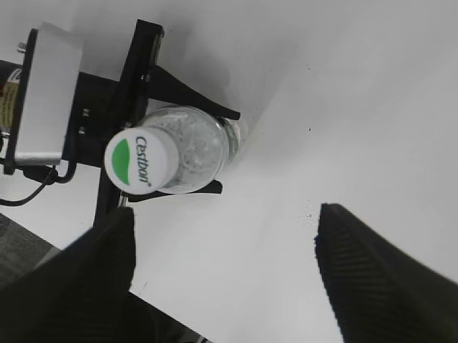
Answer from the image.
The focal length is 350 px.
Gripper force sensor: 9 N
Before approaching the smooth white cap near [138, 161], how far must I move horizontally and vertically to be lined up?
3.9 cm left and 0.7 cm up
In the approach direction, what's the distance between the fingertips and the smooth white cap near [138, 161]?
4.5 cm
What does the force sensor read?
The gripper force sensor reads 9 N.
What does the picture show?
A black robot gripper is by a clear container with a white and green lid, above a plain pale surface.
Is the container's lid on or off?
The lid is on.
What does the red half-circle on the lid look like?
It's green, not red.
